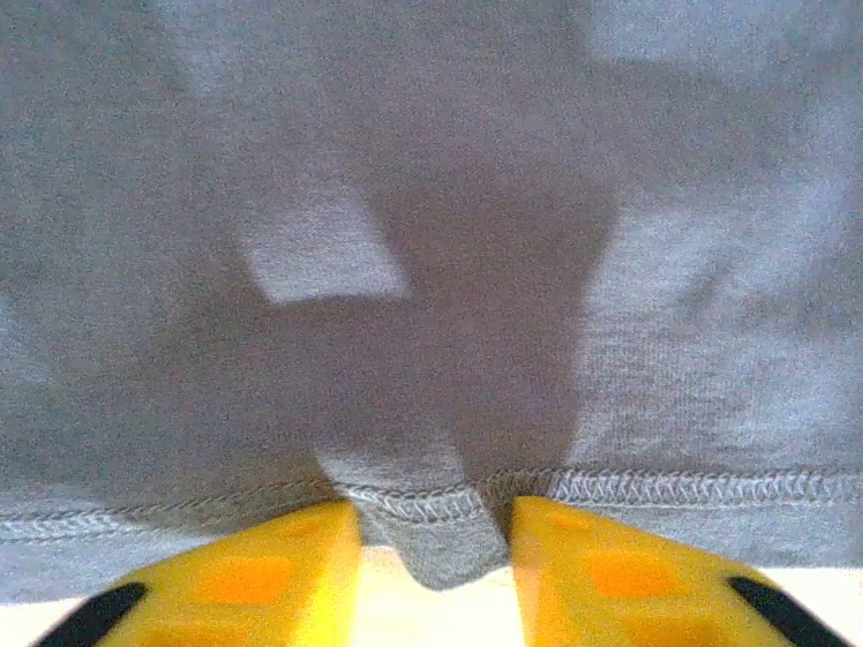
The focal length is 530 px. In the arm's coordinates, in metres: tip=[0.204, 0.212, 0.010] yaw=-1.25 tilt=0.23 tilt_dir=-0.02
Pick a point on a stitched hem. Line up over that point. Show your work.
Stitched hem: pixel (463, 502)
Where the gripper would land: (433, 525)
Gap right in the picture ≈ 0.004 m
Gap up in the picture ≈ 0.007 m
Picture right, in the arm's axes = (cos(yaw), sin(yaw)) = (cos(-1.25), sin(-1.25)) = (0.315, -0.949)
Picture up, in the arm's axes = (-sin(yaw), cos(yaw)) = (0.949, 0.315)
Move = gap right × picture right + gap up × picture up = 0.004 × (0.315, -0.949) + 0.007 × (0.949, 0.315) = (0.008, -0.002) m
New position = tip + move = (0.204, 0.212) + (0.008, -0.002) = (0.212, 0.210) m
Distance to move = √(0.008² + (-0.002)²) = 0.008 m
Lined up already (within 0.02 m)? 0.008 < 0.02, so yes
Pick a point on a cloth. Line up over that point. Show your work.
Cloth: pixel (424, 262)
Where the gripper would land: (433, 525)
Gap right in the picture ≈ -0.001 m
Gap up in the picture ≈ 0.047 m
Picture right, in the arm's axes = (cos(yaw), sin(yaw)) = (cos(-1.25), sin(-1.25)) = (0.315, -0.949)
Picture up, in the arm's axes = (-sin(yaw), cos(yaw)) = (0.949, 0.315)
Move = gap right × picture right + gap up × picture up = -0.001 × (0.315, -0.949) + 0.047 × (0.949, 0.315) = (0.044, 0.016) m
New position = tip + move = (0.204, 0.212) + (0.044, 0.016) = (0.248, 0.228) m
Distance to move = √(0.044² + 0.016²) = 0.047 m
Lined up already (within 0.02 m)? 0.047 ≥ 0.02, so no
